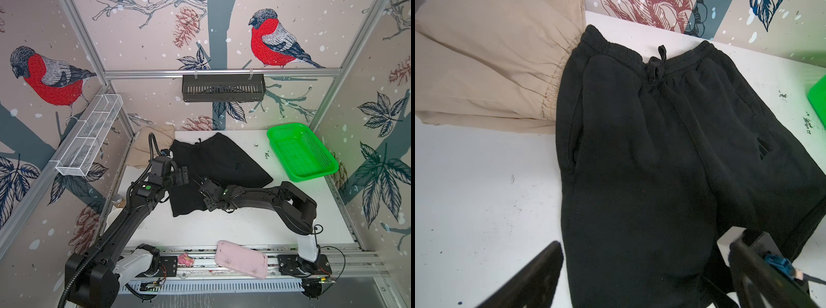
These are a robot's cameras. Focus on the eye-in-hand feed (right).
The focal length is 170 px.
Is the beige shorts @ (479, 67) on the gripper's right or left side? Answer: The answer is left.
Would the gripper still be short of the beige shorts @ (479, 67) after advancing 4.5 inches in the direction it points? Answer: Yes
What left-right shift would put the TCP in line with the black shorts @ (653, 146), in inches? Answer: Probably 0.7 inches to the right.
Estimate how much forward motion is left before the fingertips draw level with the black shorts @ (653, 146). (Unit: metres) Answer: Still 0.196 metres.
